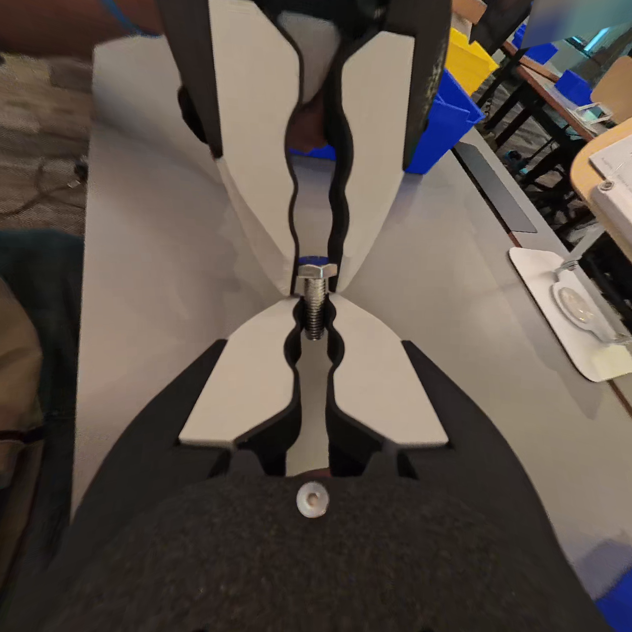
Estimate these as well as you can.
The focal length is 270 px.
[request] Distance between the silver hex bolt seen at <314, 294> and the point at <119, 80> please
Measure in inches.
[reply] about 14.4 in
[request] Camera distance of the point at <259, 127>, in inches?
[reply] about 3.5 in
[request] Tell me the distance from the viewpoint to the grey table seen at <164, 274>. Measure in inches.
[reply] about 8.2 in
[request] what is distance of the silver hex bolt seen at <314, 294> to the camera
Measure in inches.
[reply] about 4.5 in
